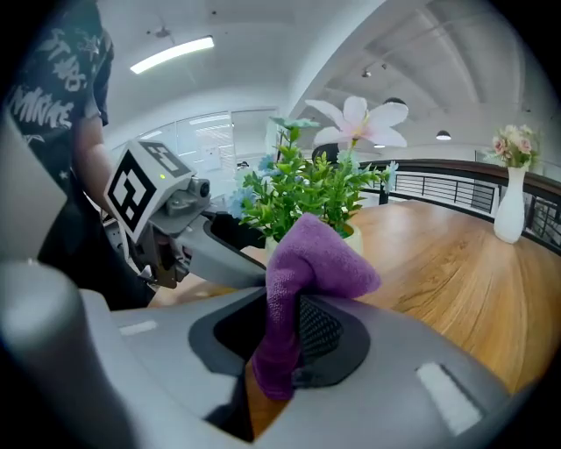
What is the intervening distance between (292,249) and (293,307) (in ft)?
0.150

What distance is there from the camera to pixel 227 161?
2.373 m

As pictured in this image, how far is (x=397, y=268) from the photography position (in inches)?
6.33

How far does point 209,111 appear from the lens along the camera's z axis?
1.982 metres

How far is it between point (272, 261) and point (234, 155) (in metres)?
2.798

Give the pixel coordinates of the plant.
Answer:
[307,197]

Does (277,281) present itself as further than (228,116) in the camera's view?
No

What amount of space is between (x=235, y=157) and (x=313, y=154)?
185.4 centimetres

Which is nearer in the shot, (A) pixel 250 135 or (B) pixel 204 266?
(B) pixel 204 266

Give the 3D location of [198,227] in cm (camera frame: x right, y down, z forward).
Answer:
(-8.3, 0.5, 11.8)

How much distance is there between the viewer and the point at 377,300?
4.86 inches

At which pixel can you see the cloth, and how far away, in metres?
[320,255], 0.094 metres

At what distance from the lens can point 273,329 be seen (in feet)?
0.293

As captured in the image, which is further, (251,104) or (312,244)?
(251,104)

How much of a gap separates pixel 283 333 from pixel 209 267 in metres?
0.085

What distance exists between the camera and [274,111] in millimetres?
2315

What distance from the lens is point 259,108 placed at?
2.161 meters

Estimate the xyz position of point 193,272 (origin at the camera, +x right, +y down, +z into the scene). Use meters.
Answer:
(-0.086, 0.048, 0.108)

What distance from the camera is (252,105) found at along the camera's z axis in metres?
2.114
